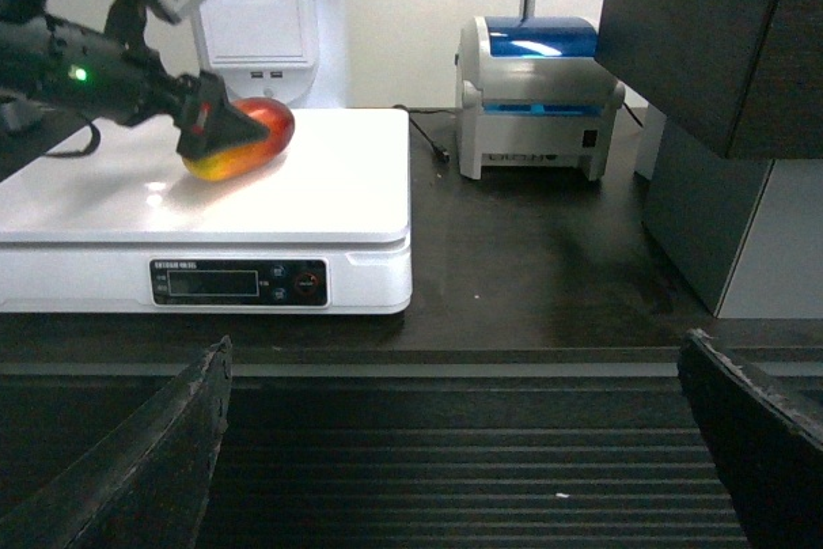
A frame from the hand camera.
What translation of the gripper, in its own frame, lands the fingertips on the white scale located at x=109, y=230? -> left: 0.221 m; down: 0.126 m; forward: 0.264 m
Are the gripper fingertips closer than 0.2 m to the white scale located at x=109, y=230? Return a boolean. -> false
